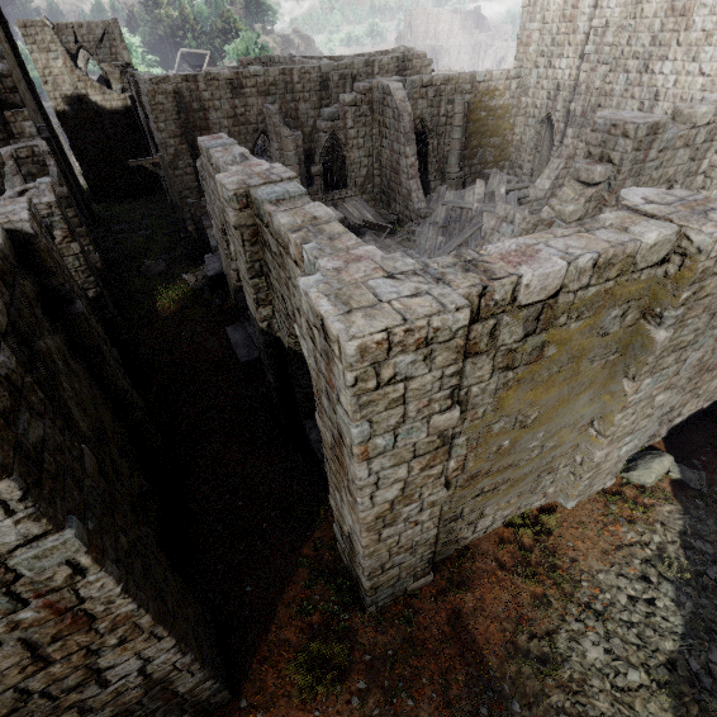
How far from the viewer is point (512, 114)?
25195 mm

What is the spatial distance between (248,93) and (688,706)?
89.4ft

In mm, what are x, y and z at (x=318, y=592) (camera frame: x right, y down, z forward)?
(-752, 4453, 7531)

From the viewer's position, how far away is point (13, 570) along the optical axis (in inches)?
116

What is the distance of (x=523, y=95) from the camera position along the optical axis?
24.6 meters

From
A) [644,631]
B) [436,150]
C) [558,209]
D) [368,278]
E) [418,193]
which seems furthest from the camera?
[436,150]

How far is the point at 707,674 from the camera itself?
19.9ft

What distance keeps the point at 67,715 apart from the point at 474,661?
5625 mm

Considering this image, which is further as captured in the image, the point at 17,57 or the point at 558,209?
the point at 17,57

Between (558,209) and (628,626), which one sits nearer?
(628,626)

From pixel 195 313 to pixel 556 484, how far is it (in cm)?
1407

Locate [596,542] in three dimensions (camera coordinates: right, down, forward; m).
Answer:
(4.70, 3.65, 7.86)

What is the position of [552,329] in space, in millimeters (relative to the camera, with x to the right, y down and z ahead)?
(2444, -350, 5103)

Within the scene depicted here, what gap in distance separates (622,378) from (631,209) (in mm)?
2513

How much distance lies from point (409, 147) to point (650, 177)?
11.4 m

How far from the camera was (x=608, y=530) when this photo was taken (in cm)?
805

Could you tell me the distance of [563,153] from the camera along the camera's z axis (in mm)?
22602

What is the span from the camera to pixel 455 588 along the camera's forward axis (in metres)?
7.38

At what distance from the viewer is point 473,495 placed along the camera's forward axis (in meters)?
6.85

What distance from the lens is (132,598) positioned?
12.5 ft

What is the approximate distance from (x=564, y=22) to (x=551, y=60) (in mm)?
1593

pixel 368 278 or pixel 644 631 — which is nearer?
pixel 368 278

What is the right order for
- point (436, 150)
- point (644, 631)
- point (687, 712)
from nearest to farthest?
point (687, 712) → point (644, 631) → point (436, 150)
